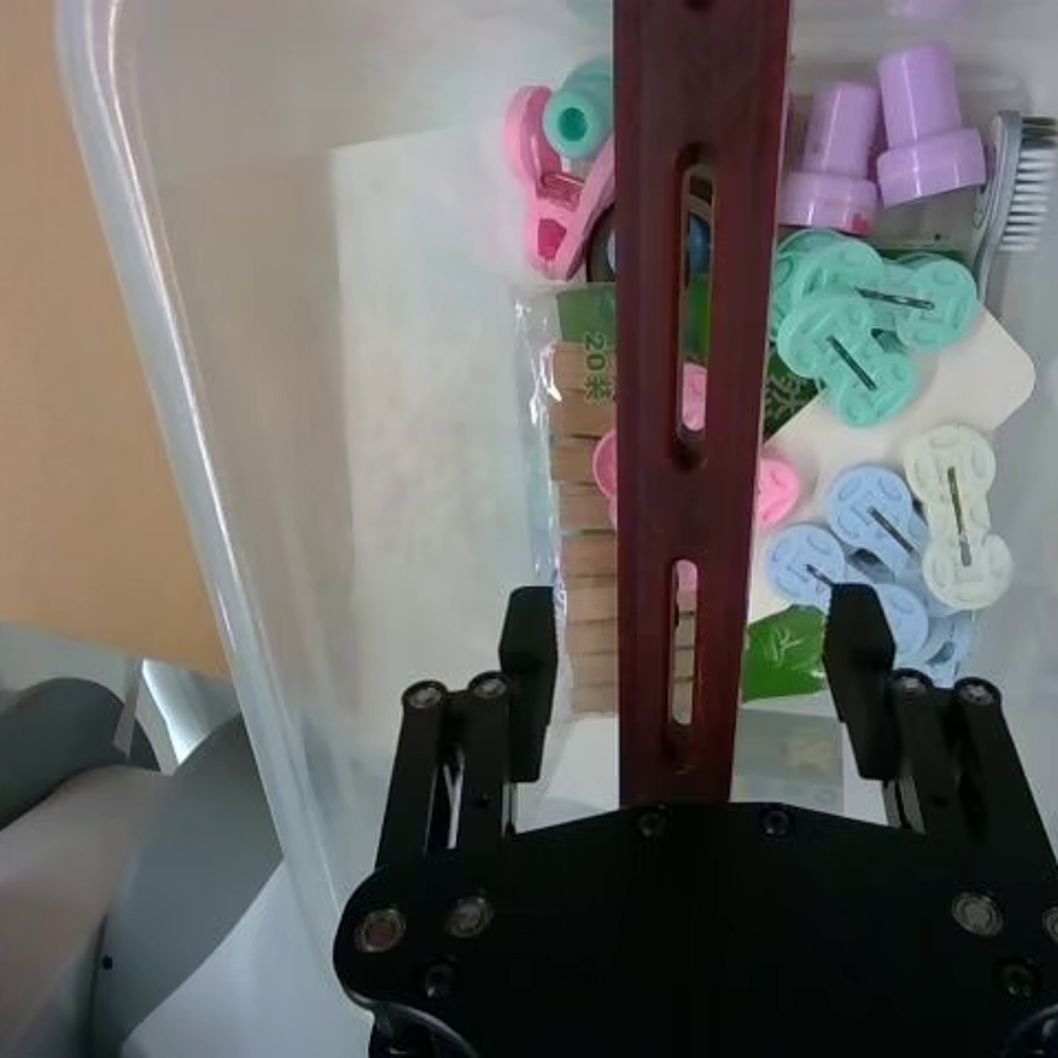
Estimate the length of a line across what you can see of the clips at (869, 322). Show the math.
Physical span ~ 4.5 cm
Edge pixels: (847, 421), (885, 256)
Apparent span = sqrt((885 - 847)**2 + (421 - 256)**2) = 169 px
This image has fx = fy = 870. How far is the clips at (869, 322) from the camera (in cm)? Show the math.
Distance = focal length * physical span / apparent span = 870 * 4.5 / 169 = 23.2 cm
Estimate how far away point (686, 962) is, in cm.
10.5
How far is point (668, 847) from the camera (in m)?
0.120
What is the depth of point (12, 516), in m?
0.442
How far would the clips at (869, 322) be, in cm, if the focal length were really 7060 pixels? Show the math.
Distance = focal length * physical span / apparent span = 7060 * 4.5 / 169 = 188.0 cm
